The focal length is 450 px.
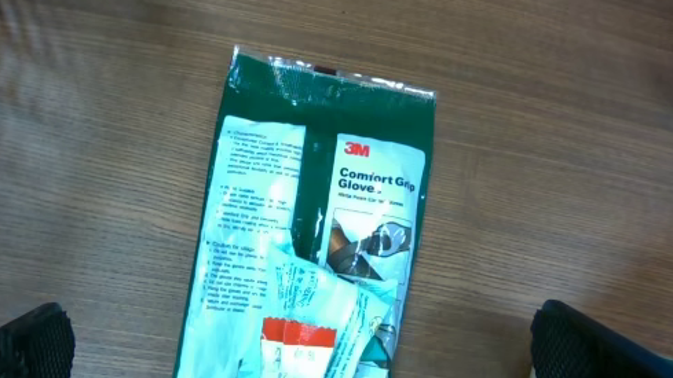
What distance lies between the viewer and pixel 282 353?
0.200m

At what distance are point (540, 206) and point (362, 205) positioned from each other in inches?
5.12

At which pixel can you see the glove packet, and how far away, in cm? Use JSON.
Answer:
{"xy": [318, 224], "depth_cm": 26.7}

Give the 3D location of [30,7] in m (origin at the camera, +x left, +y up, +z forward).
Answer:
(0.191, 0.113, 0.260)

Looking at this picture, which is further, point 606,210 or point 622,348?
point 606,210

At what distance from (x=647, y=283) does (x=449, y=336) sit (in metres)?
0.150

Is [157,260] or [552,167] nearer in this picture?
[157,260]

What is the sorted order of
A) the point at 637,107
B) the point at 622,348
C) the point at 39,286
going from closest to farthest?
1. the point at 622,348
2. the point at 39,286
3. the point at 637,107

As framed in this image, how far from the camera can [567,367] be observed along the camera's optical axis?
0.281ft

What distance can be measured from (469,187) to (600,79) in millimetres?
137

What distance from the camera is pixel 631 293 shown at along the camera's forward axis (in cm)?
32.0

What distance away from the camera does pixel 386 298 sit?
26.3cm

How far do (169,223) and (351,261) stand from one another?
111 mm

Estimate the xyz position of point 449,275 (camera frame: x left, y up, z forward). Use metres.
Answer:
(-0.072, -0.055, 0.295)

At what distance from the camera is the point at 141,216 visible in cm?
25.9

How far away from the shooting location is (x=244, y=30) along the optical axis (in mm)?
286

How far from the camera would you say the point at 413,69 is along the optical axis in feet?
1.011

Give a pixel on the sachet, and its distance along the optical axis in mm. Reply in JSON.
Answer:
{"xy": [292, 362], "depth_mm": 200}

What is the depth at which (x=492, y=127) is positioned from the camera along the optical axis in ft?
1.033
